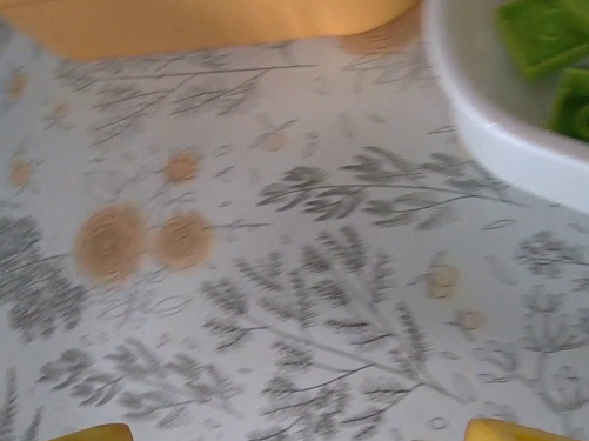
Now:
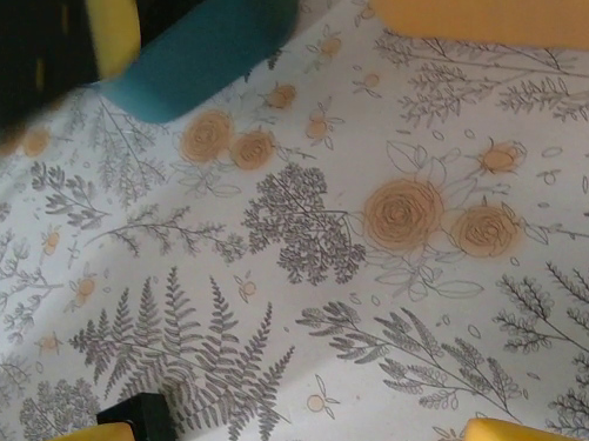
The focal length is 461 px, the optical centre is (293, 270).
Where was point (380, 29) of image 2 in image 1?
[57, 58]
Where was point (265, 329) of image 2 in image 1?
[10, 398]
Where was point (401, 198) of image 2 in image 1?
[106, 228]
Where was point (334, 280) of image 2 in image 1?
[64, 328]
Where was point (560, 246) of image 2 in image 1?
[243, 240]
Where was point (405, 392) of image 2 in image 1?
[145, 420]
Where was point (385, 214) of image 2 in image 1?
[95, 249]
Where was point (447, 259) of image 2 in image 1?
[156, 278]
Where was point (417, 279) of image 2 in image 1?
[135, 306]
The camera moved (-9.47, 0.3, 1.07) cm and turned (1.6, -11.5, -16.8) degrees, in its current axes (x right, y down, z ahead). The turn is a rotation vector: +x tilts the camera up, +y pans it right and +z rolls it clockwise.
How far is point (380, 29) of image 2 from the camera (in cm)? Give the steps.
Same point in image 1: (57, 58)
Lens distortion: small
With the camera's turn undone = (57, 58) rotated by (-1.6, 11.5, 16.8) degrees = (227, 44)
Shift in x = 227 - 380 = -153 px
Pixels from centre = 227 - 293 = -66 px
Depth = (focal length * move right - pixels from centre * move ahead) / shift = (461 * (-9.47) - (-66) * 1.07) / (-153) = (-4365.67 - (-70.62)) / (-153) = -4295.05 / (-153) = 28.1 cm
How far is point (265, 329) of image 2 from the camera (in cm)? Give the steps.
Same point in image 1: (10, 398)
Lens distortion: small
With the camera's turn undone = (10, 398) rotated by (-1.6, 11.5, 16.8) degrees = (99, 332)
Shift in x = 99 - 265 = -166 px
Pixels from centre = 99 - 293 = -194 px
Depth = (focal length * move right - pixels from centre * move ahead) / shift = (461 * (-9.47) - (-194) * 1.07) / (-166) = (-4365.67 - (-207.58)) / (-166) = -4158.09 / (-166) = 25.0 cm
